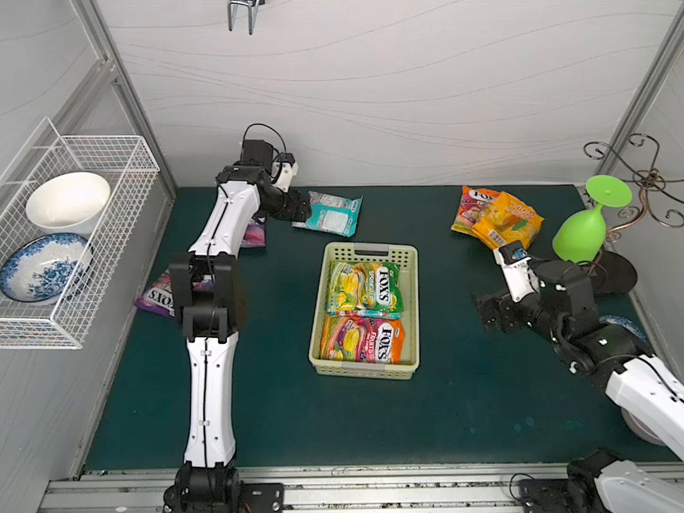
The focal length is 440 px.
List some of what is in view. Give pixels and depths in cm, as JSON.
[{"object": "lemon blackcurrant Fox's candy bag", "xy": [373, 339], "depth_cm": 92.5}, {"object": "metal glass holder stand", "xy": [653, 183], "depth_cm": 81.7}, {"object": "white ceramic bowl", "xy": [65, 202], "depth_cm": 76.9}, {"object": "orange fruits candy bag", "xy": [473, 202], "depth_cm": 119.6}, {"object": "blue patterned ceramic bowl", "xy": [43, 269], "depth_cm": 66.3}]
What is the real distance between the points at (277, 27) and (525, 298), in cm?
71.9
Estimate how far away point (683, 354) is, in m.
0.948
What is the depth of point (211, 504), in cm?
65.8
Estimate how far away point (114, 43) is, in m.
0.939
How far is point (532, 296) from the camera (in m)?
0.702
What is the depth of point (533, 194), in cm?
115.3
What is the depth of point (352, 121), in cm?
111.9
